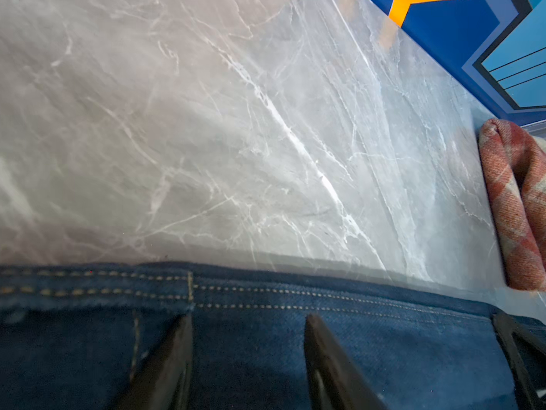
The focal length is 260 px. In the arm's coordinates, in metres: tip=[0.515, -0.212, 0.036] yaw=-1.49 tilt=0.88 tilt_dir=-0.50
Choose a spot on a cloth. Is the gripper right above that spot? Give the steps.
Cloth: pixel (544, 242)
Where the gripper would land: (231, 323)
Offset right in the picture ≈ 0.413 m
Offset up in the picture ≈ 0.030 m
Picture right, in the arm's axes = (cos(yaw), sin(yaw)) = (cos(-1.49), sin(-1.49)) = (0.081, -0.997)
Picture up, in the arm's axes = (-sin(yaw), cos(yaw)) = (0.997, 0.081)
Move = offset right × picture right + offset up × picture up = 0.413 × (0.081, -0.997) + 0.030 × (0.997, 0.081) = (0.063, -0.409) m
Target = tip + move = (0.515, -0.212) + (0.063, -0.409) = (0.578, -0.621) m
Length of the move = √(0.063² + (-0.409)²) = 0.414 m
Lined up (within 0.02 m)? 0.414 ≥ 0.02, so no
